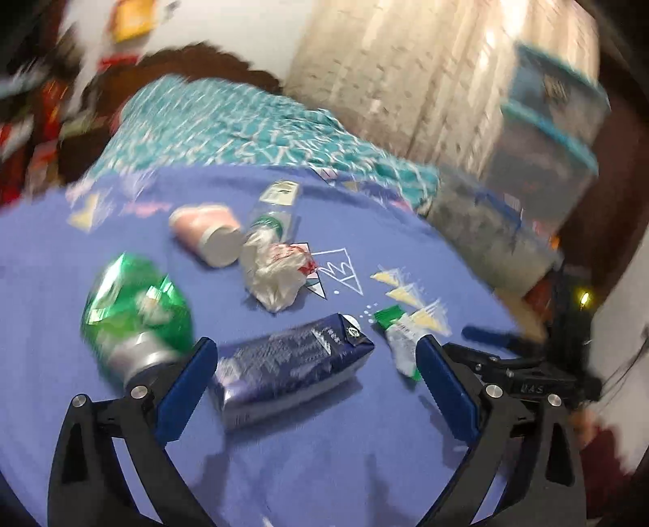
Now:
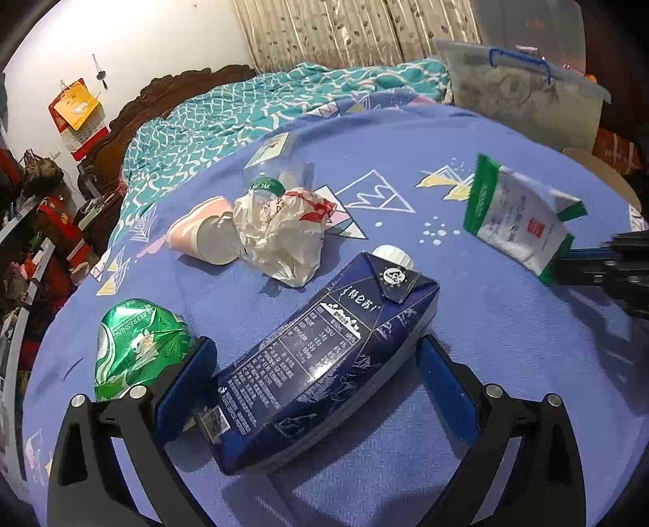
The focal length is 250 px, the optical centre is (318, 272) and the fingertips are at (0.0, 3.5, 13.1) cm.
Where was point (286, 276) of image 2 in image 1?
[268, 301]
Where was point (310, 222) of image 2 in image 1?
[302, 274]
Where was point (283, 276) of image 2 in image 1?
[265, 300]
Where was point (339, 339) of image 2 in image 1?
[319, 352]
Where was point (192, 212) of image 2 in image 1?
[202, 206]
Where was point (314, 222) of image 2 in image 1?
[303, 275]
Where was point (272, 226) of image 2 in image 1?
[278, 264]
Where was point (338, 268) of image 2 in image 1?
[302, 310]
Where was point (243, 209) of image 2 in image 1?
[261, 240]
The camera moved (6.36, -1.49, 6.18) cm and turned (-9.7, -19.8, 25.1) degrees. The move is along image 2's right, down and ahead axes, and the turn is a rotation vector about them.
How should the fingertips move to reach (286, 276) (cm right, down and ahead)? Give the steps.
Same point in image 1: (268, 301)
Lens distortion: small
Corrected for the turn = (268, 301) rotated by (9.7, 19.8, -25.1) degrees = (361, 259)
Disparity in x = 361 - 286 = 75 px
Pixels from centre = 361 - 318 = 43 px
Depth = (focal length · move right - pixels from centre · move ahead) / disparity = (250 · 6.36 - 43 · 6.18) / 75 = (1590 - 265.74) / 75 = 1324.26 / 75 = 17.7 cm
Right of the camera = (x - centre x) · depth / focal length = (286 - 318) · 17.7 / 250 = -2.3 cm
Down from the camera = (y - centre y) · depth / focal length = (276 - 272) · 17.7 / 250 = 0.3 cm
From the fingertips = (right, down, depth) - fingertips = (-2.3, 0.3, 17.7) - (0.0, 3.5, 13.1) = (-2.3, -3.2, 4.6) cm
Between the fingers? no
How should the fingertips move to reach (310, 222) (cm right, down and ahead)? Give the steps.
Same point in image 1: (302, 274)
Lens distortion: small
Corrected for the turn = (302, 274) rotated by (9.7, 19.8, -25.1) degrees = (381, 219)
Disparity in x = 381 - 310 = 71 px
Pixels from centre = 381 - 318 = 63 px
Depth = (focal length · move right - pixels from centre · move ahead) / disparity = (250 · 6.36 - 63 · 6.18) / 71 = (1590 - 389.34) / 71 = 1200.66 / 71 = 16.9 cm
Right of the camera = (x - centre x) · depth / focal length = (310 - 318) · 16.9 / 250 = -0.5 cm
Down from the camera = (y - centre y) · depth / focal length = (222 - 272) · 16.9 / 250 = -3.4 cm
From the fingertips = (right, down, depth) - fingertips = (-0.5, -3.4, 16.9) - (0.0, 3.5, 13.1) = (-0.5, -6.9, 3.8) cm
Between the fingers? no
